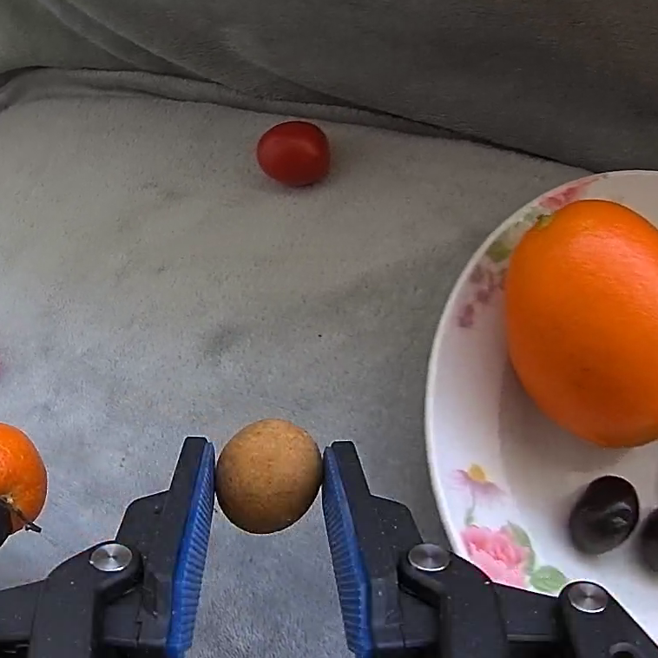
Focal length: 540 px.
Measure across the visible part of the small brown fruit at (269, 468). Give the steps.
Actual size ≈ 2.6 cm
Edges: (269, 419), (269, 533)
Size in pixels = 533 - 419 = 114 px
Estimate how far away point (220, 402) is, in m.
0.207
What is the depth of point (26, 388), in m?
0.242
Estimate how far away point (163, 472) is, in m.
0.202
